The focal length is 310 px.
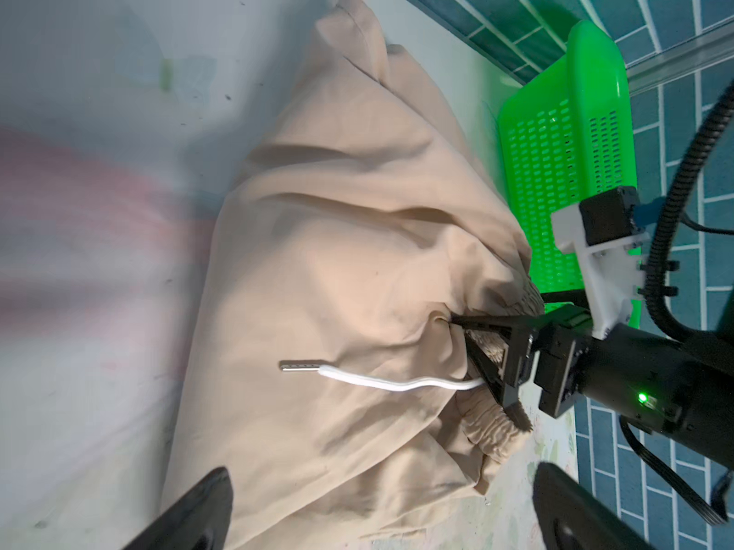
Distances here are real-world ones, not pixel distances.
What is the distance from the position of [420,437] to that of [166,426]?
0.536 ft

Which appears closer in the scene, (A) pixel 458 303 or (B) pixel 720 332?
(B) pixel 720 332

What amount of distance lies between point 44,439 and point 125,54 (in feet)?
0.525

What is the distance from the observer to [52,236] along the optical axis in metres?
0.134

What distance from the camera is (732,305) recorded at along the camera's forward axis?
0.125 meters

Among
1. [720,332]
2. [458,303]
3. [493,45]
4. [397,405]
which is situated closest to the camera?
[720,332]

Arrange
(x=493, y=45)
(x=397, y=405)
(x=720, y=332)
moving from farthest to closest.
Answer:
1. (x=493, y=45)
2. (x=397, y=405)
3. (x=720, y=332)

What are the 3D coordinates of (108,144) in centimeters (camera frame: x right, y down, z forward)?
(-11.5, -5.4, 14.8)

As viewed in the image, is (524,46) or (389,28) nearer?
(389,28)

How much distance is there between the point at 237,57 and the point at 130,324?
5.78 inches

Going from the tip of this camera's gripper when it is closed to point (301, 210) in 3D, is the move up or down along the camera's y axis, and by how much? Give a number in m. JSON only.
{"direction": "up", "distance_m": 0.089}

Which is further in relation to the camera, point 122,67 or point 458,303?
point 458,303

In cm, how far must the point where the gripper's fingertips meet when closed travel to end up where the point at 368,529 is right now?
14.6

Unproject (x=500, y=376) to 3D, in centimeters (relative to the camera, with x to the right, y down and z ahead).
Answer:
(9.2, 6.6, 20.1)

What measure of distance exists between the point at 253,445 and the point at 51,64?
17.8 cm

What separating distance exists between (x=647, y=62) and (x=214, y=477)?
26.66 inches

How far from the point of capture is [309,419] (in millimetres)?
172

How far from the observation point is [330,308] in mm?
177

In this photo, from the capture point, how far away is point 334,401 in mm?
181

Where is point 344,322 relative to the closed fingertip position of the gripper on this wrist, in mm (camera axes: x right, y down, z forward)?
(-17, -30, 93)

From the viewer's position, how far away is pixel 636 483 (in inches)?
21.20

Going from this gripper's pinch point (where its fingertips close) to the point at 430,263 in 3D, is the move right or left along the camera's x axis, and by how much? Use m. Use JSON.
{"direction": "right", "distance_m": 0.040}

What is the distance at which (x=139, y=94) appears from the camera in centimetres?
15.7

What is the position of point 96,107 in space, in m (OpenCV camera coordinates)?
(-0.118, -0.068, 0.147)

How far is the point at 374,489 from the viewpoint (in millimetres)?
200

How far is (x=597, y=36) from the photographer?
321 millimetres
